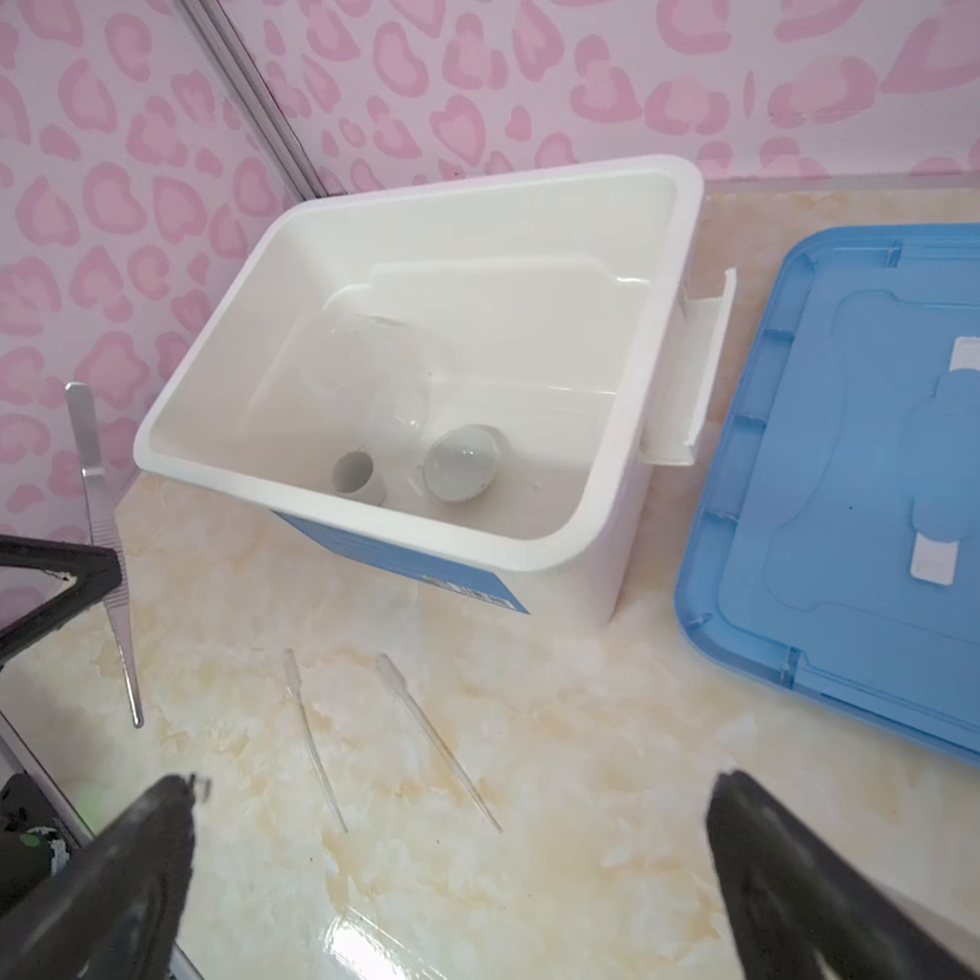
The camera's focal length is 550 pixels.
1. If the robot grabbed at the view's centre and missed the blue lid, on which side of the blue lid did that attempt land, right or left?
left
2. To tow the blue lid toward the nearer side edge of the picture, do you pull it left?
no
